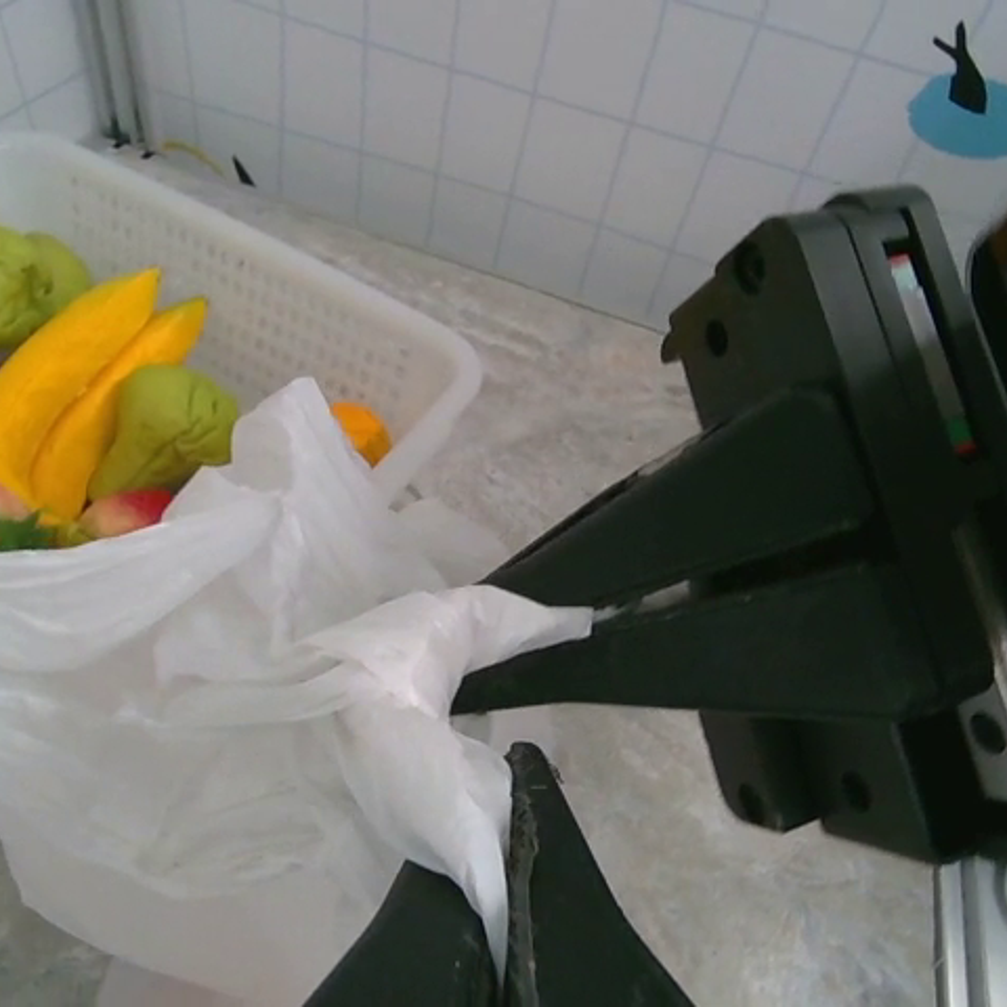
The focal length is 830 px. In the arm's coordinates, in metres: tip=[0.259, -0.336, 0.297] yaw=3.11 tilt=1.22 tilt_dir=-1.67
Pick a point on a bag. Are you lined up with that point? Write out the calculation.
Bag: pixel (198, 716)
Going straight down, the gripper lands: below the picture
Error right in the picture ≈ -0.040 m
Error up in the picture ≈ 0.017 m
Picture right, in the arm's axes = (cos(yaw), sin(yaw)) = (cos(3.11), sin(3.11)) = (-1.000, 0.032)
Picture up, in the arm's axes = (-sin(yaw), cos(yaw)) = (-0.032, -1.000)
Move = error right · picture right + error up · picture up = -0.040 · (-1.000, 0.032) + 0.017 · (-0.032, -1.000) = (0.039, -0.018) m
Target = tip + move = (0.259, -0.336) + (0.039, -0.018) = (0.298, -0.354) m
Length of the move = √(0.039² + (-0.018)²) = 0.043 m
Lined up (within 0.02 m)? 0.043 ≥ 0.02, so no
